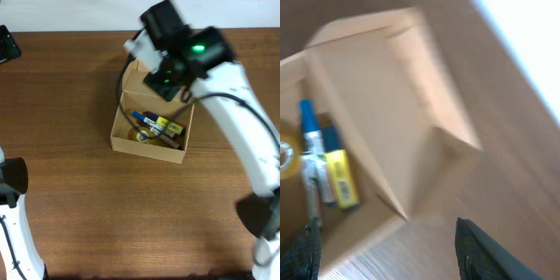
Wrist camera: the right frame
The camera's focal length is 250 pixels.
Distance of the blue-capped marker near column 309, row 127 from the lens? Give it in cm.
29.0
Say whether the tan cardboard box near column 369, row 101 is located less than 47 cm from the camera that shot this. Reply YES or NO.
YES.
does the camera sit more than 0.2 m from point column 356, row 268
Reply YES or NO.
YES.
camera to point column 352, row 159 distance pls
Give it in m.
0.332
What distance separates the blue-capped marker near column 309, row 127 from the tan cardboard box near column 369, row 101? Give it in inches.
3.6
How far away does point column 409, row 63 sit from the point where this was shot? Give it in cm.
31.9
